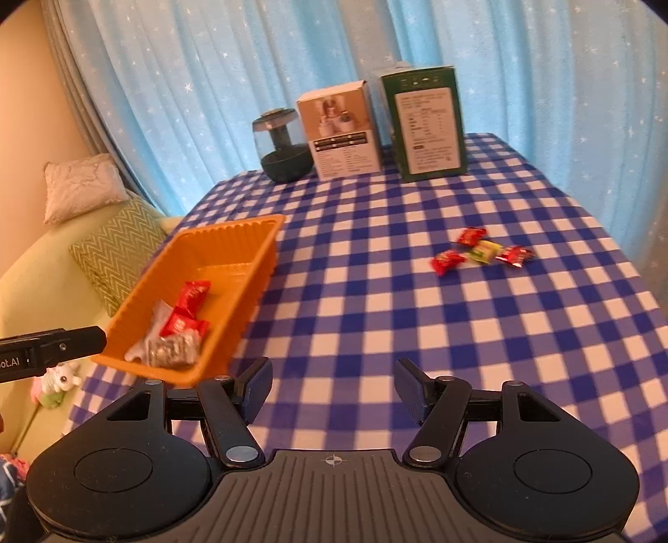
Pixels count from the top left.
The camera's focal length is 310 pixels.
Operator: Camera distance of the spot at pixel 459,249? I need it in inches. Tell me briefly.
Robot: The spot at pixel 459,249 sits 14.8 in from the camera.
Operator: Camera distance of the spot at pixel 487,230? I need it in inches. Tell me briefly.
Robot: The spot at pixel 487,230 sits 15.2 in from the camera.
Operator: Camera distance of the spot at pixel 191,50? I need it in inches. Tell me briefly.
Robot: The spot at pixel 191,50 sits 29.4 in from the camera.
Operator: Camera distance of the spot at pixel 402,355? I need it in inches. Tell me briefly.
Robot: The spot at pixel 402,355 sits 11.4 in from the camera.
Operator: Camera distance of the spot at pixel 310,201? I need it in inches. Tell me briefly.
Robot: The spot at pixel 310,201 sits 22.6 in from the camera.
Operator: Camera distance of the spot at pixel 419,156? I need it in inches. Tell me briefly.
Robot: The spot at pixel 419,156 sits 19.6 in from the camera.
